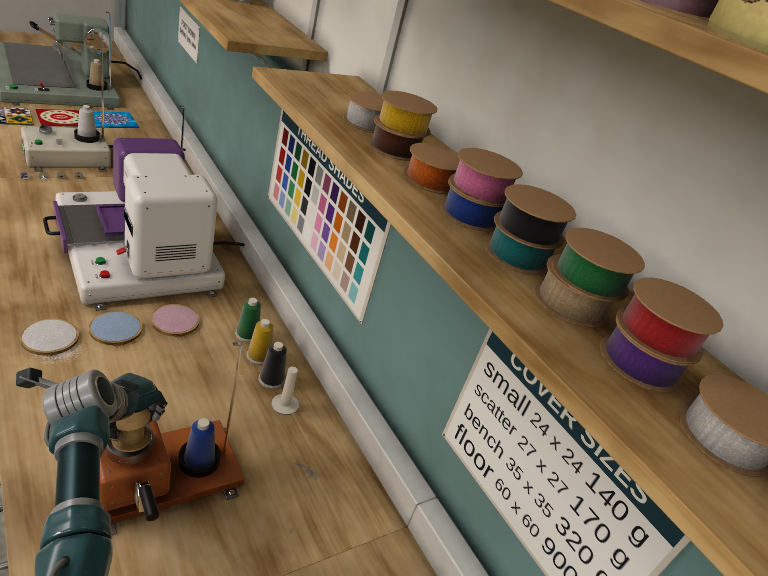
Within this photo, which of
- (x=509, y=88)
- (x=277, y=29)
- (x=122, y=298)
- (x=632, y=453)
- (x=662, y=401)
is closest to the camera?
(x=632, y=453)

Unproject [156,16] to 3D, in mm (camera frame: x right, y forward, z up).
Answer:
(-992, 2610, 1183)

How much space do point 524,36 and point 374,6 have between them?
43.7 centimetres

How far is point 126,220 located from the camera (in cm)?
148.7

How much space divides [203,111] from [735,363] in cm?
199.9

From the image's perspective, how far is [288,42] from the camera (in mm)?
1358

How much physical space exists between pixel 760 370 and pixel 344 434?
895 mm

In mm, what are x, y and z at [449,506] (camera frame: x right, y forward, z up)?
(129, 1179, -430)

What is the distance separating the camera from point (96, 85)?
2444 millimetres

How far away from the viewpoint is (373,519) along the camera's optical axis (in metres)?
1.198

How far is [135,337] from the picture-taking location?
4.701ft

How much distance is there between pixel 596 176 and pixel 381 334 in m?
0.643

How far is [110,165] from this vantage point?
2060 millimetres

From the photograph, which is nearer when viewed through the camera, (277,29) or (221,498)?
(221,498)

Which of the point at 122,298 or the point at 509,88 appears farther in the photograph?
the point at 122,298

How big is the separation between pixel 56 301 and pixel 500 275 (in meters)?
1.208

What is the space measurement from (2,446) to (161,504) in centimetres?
32.8

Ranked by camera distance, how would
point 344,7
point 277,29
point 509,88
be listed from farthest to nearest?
point 277,29 → point 344,7 → point 509,88

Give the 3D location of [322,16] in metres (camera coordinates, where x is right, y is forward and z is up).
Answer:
(-0.143, 1.389, 0.630)

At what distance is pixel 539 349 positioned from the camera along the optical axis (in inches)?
24.48

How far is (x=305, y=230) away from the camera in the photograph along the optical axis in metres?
1.582

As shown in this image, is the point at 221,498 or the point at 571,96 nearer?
the point at 571,96

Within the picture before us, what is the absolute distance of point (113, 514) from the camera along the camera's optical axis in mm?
1053
